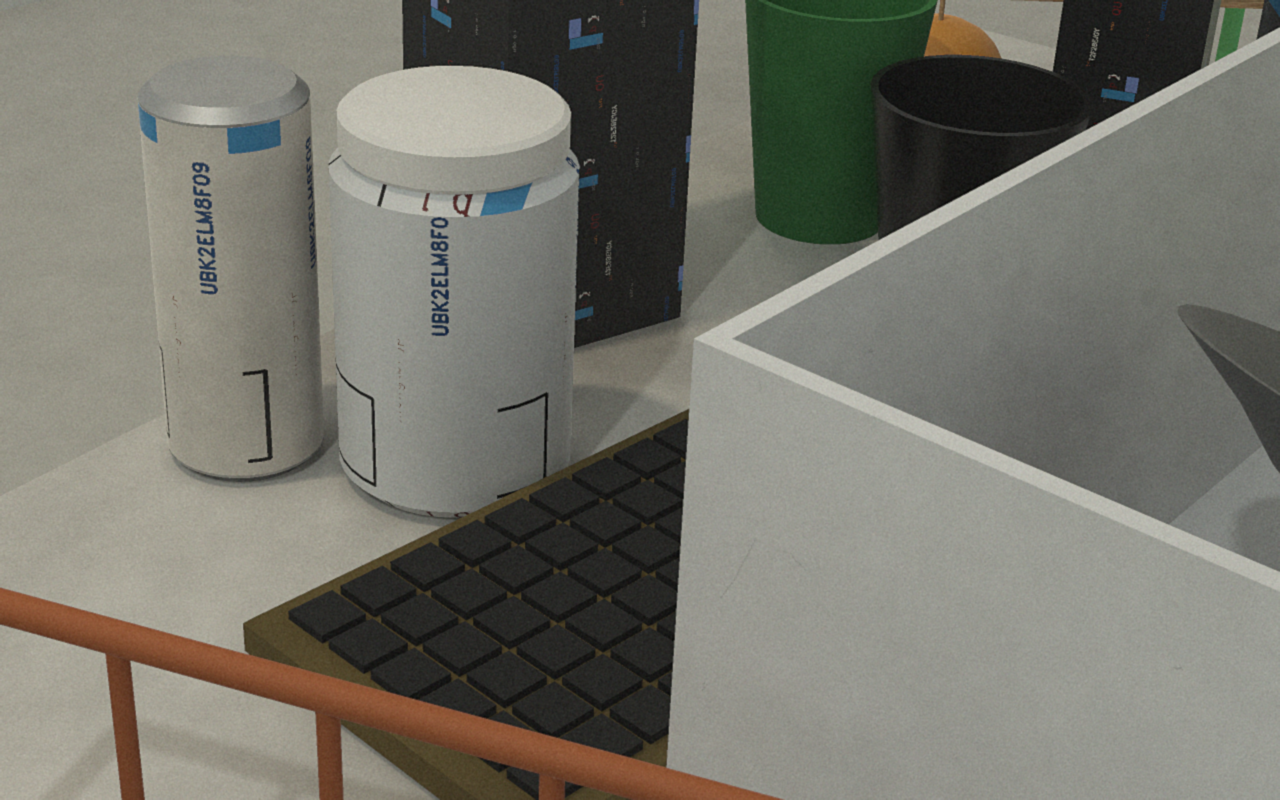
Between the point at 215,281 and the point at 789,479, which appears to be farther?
the point at 215,281

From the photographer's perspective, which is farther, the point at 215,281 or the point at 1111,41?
the point at 1111,41

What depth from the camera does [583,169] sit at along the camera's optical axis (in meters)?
0.730

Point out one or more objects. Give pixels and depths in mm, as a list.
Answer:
- can (234,264): 631 mm

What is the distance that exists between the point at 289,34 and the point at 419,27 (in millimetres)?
2138

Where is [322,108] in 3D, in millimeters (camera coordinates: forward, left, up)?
(2570, 406, 373)

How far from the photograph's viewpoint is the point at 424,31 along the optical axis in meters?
0.734

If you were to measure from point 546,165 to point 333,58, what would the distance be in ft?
7.168

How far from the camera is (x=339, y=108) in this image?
2.041 feet

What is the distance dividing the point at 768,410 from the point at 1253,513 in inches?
12.89

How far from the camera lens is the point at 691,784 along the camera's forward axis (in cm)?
40.0

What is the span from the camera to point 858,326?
0.457 meters

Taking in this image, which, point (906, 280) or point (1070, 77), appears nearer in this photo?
point (906, 280)

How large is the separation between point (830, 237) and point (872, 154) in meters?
0.041

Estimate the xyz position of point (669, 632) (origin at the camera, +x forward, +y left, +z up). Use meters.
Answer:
(0.585, -0.009, -0.068)

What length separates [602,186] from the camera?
73.9cm

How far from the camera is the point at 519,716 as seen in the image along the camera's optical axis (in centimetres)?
55.1

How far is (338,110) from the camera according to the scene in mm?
622
